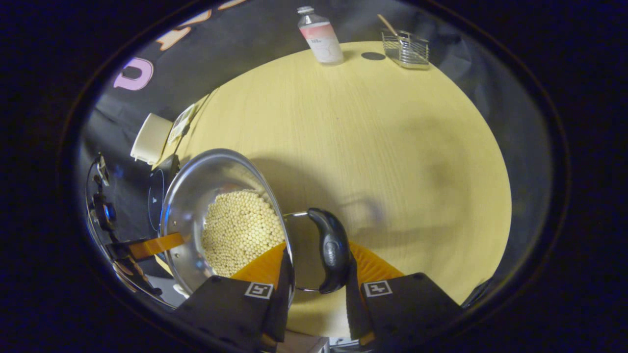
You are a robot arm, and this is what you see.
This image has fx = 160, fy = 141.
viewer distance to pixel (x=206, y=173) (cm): 19.5
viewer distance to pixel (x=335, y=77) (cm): 24.0
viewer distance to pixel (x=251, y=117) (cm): 27.6
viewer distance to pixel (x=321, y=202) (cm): 18.9
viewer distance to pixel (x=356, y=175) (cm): 18.4
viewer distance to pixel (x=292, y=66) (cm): 29.3
